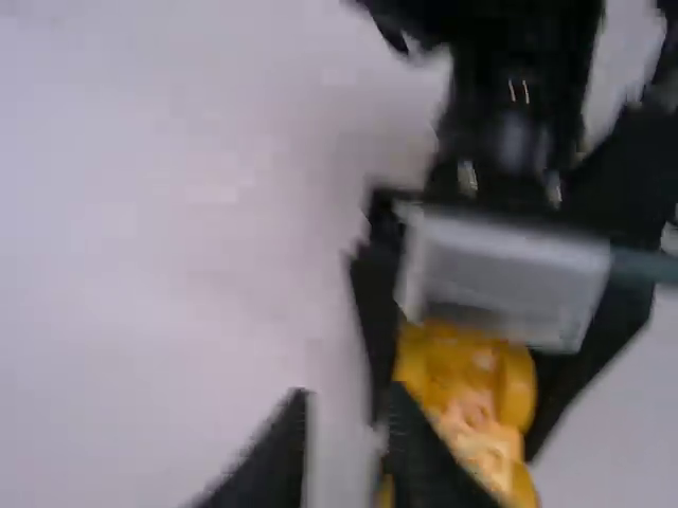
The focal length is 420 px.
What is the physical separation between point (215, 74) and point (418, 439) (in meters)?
0.291

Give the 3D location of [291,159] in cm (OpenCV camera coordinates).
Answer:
(-3.5, -6.1, 25.6)

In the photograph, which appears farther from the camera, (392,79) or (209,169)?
(392,79)

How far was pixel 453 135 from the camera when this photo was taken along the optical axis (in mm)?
156

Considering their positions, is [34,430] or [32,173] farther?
[32,173]

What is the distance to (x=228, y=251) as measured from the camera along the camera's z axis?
9.08 inches

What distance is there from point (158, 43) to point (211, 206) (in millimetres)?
159

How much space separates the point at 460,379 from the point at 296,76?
0.226 meters

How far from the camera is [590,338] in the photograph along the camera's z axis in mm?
144

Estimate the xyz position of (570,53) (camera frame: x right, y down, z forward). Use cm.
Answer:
(8.0, -7.4, 14.7)

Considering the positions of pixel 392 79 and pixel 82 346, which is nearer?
pixel 82 346

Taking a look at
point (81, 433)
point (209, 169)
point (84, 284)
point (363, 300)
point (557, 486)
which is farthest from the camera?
point (209, 169)

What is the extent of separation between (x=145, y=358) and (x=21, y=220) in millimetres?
125

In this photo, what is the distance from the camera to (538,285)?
8.5cm

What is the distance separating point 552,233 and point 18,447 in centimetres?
24.2

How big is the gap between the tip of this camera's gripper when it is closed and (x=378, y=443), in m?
0.105

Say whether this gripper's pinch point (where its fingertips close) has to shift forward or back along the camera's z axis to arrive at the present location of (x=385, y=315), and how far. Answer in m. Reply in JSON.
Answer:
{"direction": "forward", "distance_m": 0.063}

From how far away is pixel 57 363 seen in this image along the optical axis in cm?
20.7

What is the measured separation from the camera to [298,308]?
0.704 ft

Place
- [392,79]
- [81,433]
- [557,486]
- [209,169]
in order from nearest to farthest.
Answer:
[557,486] < [81,433] < [209,169] < [392,79]

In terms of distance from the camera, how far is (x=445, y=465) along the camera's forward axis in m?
0.065

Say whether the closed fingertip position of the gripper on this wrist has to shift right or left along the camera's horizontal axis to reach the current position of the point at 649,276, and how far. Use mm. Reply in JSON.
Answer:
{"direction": "right", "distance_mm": 62}

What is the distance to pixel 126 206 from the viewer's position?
246mm

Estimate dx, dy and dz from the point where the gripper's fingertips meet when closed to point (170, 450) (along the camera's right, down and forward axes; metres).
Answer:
(-0.031, -0.001, -0.025)

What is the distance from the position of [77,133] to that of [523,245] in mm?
298

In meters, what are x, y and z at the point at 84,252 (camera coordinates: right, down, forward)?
(-0.151, -0.003, 0.234)

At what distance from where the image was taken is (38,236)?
240 millimetres
